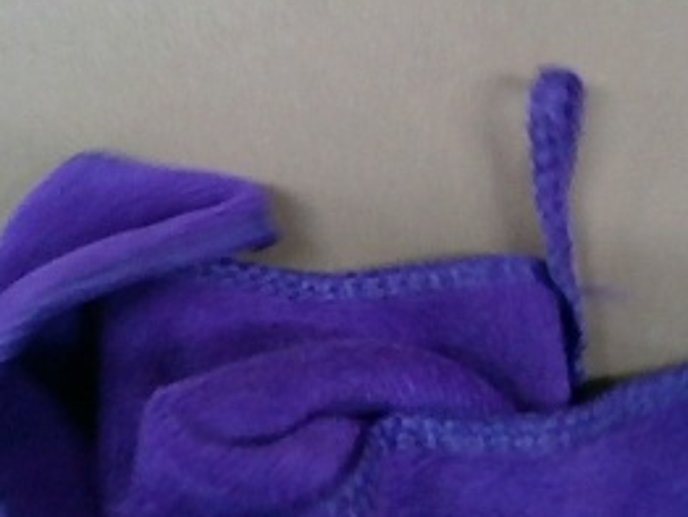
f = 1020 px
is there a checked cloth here no
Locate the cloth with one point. (416, 476)
